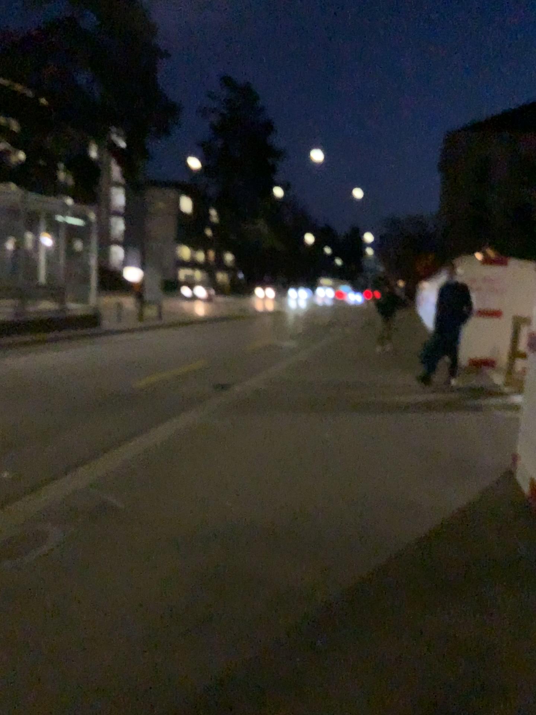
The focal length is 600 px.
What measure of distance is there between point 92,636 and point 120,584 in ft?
1.33

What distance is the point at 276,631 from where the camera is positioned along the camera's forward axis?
233 centimetres

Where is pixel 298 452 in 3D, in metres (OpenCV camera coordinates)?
(0.26, 0.85, 4.98)

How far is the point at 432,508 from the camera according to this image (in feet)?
12.5

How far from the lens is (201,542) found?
313 cm

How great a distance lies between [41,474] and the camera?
4.20 m

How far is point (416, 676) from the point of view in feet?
6.95

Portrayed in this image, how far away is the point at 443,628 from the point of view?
2424 mm

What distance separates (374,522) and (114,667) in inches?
73.3

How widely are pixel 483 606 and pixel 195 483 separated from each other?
2049mm

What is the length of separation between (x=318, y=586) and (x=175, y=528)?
0.94m

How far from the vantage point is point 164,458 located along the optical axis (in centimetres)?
465

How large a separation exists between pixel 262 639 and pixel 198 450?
2723 mm

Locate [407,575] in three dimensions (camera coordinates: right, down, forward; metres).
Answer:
(0.67, 1.08, 2.88)

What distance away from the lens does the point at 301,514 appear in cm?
361

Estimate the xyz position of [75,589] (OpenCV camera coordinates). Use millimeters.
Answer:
(-825, 1032, 2588)

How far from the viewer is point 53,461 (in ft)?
15.0
